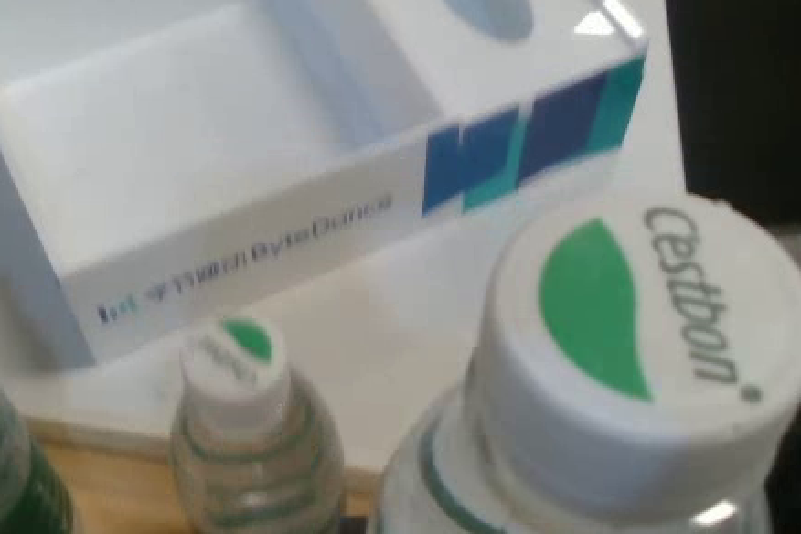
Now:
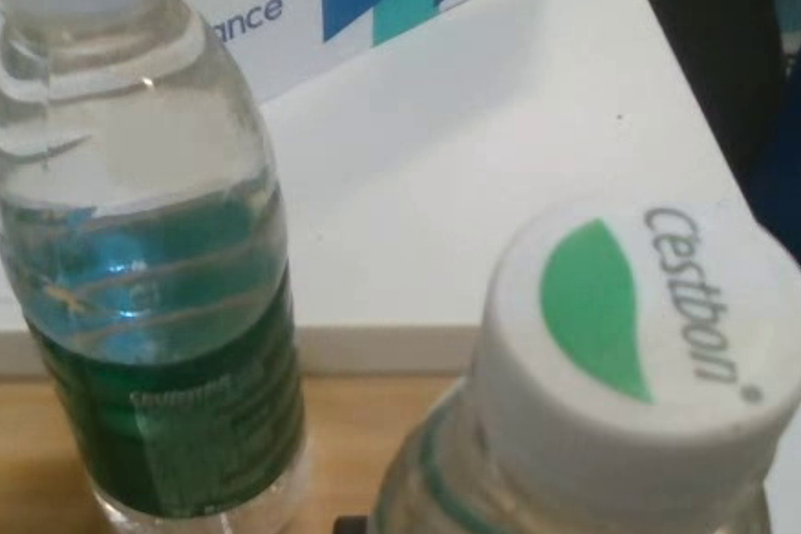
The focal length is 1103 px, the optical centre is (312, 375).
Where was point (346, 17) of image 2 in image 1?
[441, 198]
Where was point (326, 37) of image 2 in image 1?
[424, 214]
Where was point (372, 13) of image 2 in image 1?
[462, 195]
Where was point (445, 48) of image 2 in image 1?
[516, 224]
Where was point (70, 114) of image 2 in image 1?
[221, 463]
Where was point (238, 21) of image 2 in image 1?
[357, 212]
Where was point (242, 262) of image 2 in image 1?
[307, 516]
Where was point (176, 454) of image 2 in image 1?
out of view
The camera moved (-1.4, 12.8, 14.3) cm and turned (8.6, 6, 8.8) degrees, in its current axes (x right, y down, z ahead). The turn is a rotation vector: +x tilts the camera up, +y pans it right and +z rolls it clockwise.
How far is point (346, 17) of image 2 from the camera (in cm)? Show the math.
In image 1: (441, 198)
Lens distortion: small
Corrected for the turn = (441, 198) rotated by (-8.6, -6, -8.8) degrees = (309, 357)
Shift in y = 357 - 17 = 340 px
Pixels from centre = 357 - 375 = -18 px
Depth = (focal length * move down - pixels from centre * move ahead) / shift = (1103 * 12.8 - (-18) * 14.3) / 340 = (14118.4 - (-257.4)) / 340 = 14375.8 / 340 = 42.3 cm
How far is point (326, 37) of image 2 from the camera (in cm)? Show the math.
In image 1: (424, 214)
Lens distortion: small
Corrected for the turn = (424, 214) rotated by (-8.6, -6, -8.8) degrees = (295, 374)
Shift in y = 374 - 37 = 337 px
Pixels from centre = 374 - 375 = -1 px
Depth = (focal length * move down - pixels from centre * move ahead) / shift = (1103 * 12.8 - (-1) * 14.3) / 337 = (14118.4 - (-14.3)) / 337 = 14132.7 / 337 = 41.9 cm
